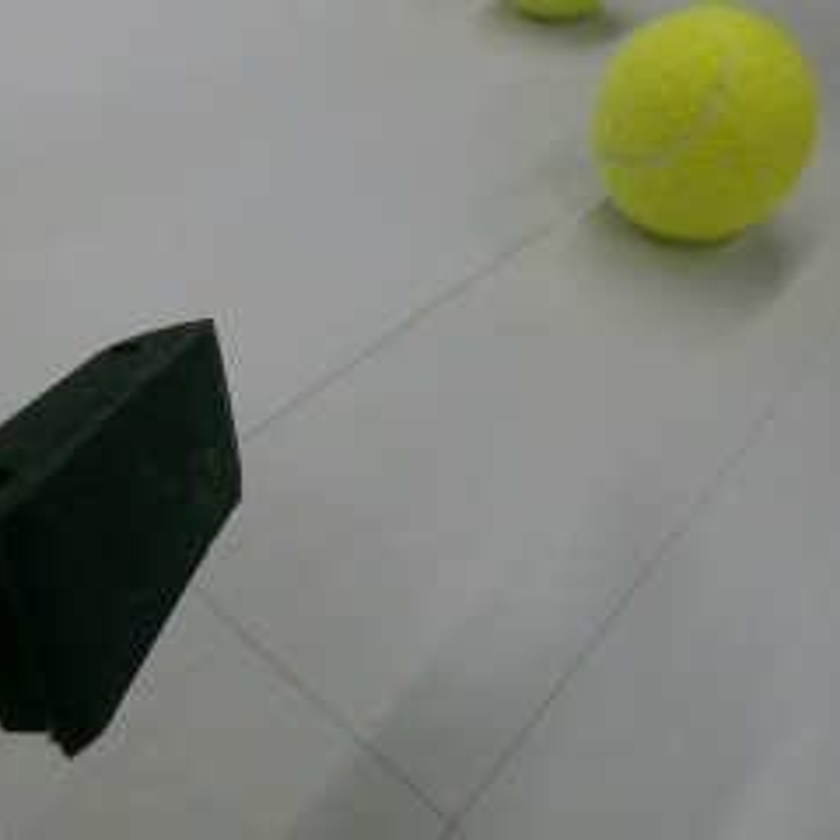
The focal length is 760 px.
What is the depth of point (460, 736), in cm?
13.1
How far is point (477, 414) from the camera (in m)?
0.185
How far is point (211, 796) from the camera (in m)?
0.121
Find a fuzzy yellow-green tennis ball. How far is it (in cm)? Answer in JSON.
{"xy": [708, 103], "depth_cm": 19.9}
